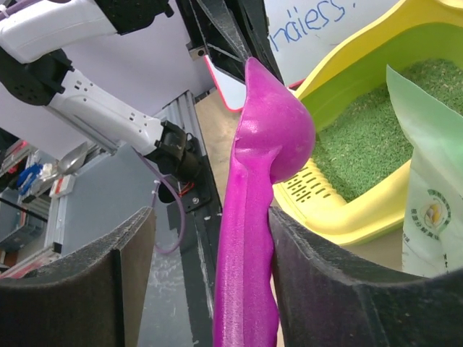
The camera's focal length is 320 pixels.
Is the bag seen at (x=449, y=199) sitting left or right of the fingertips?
right

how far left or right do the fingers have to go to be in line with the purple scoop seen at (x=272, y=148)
About 31 mm to the right, I think.

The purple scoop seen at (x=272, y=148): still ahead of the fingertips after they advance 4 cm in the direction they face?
no

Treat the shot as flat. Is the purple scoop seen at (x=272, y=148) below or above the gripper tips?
In the shot, the purple scoop seen at (x=272, y=148) is above the gripper tips.

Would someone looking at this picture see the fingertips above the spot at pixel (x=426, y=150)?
No.

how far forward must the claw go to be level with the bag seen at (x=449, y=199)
Looks like 65 mm.

